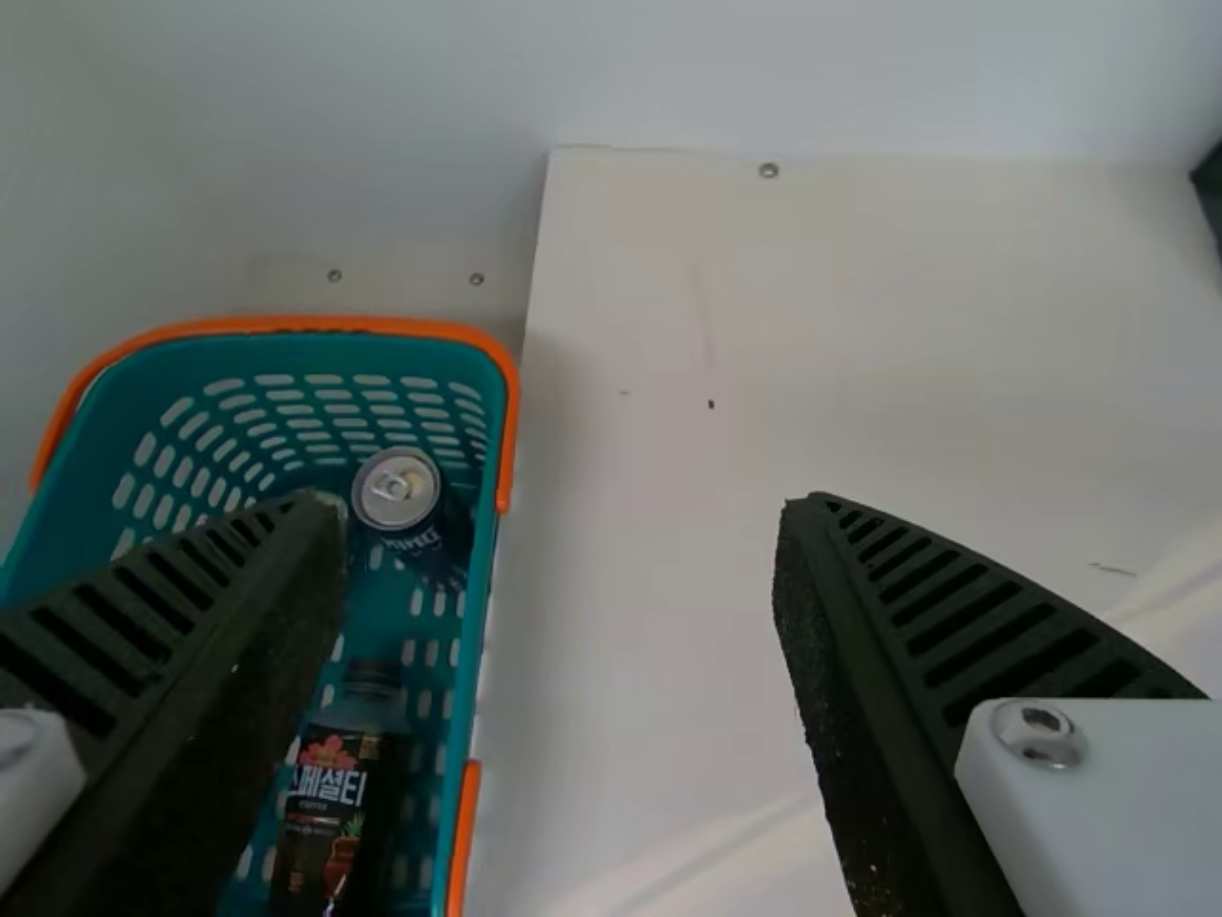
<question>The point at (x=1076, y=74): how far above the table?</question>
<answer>approx. 73 mm</answer>
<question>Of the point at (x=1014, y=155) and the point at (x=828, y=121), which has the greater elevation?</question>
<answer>the point at (x=828, y=121)</answer>
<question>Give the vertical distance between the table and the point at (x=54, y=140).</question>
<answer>approx. 71 mm</answer>
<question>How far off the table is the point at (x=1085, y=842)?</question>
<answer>approx. 371 mm</answer>
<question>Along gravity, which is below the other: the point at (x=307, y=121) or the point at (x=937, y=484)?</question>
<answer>the point at (x=937, y=484)</answer>
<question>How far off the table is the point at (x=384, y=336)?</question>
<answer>approx. 39 mm</answer>
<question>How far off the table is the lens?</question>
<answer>approx. 436 mm</answer>
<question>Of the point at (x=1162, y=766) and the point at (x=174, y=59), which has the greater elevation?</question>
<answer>the point at (x=1162, y=766)</answer>
